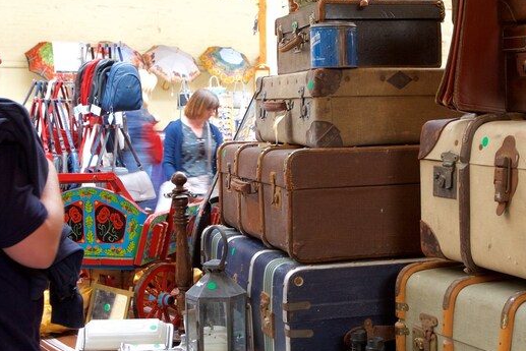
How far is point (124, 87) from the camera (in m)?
6.41
